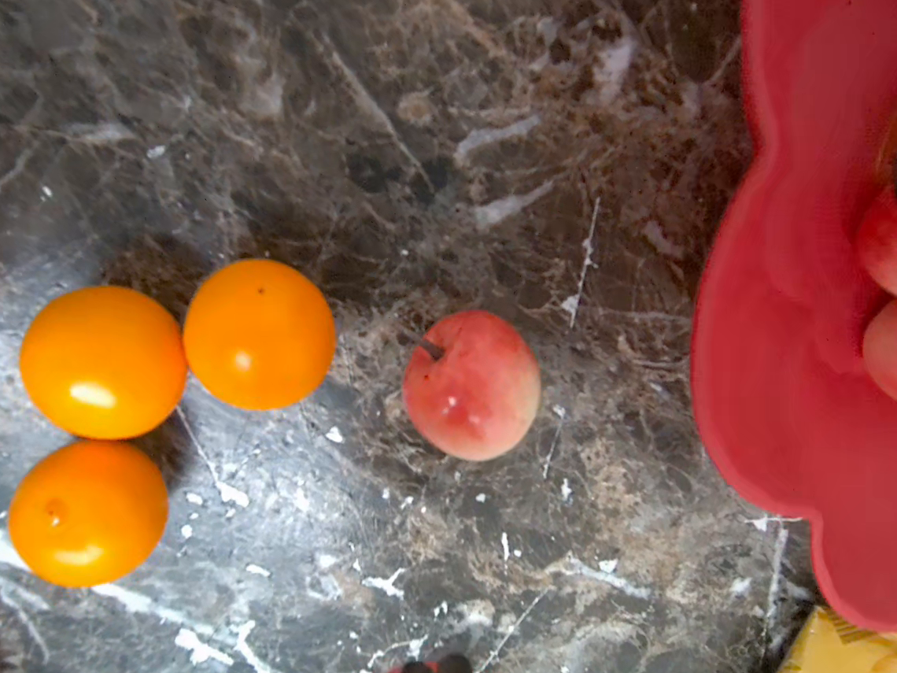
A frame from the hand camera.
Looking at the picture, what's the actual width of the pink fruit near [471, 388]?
1.3 in

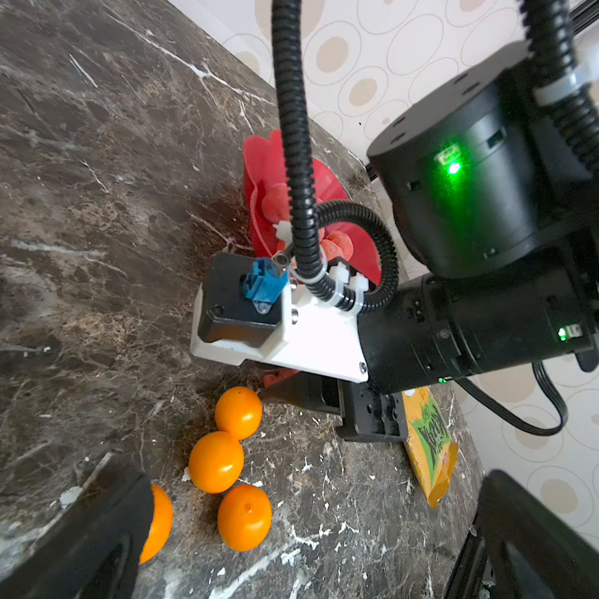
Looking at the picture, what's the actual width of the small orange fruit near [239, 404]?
1.3 in

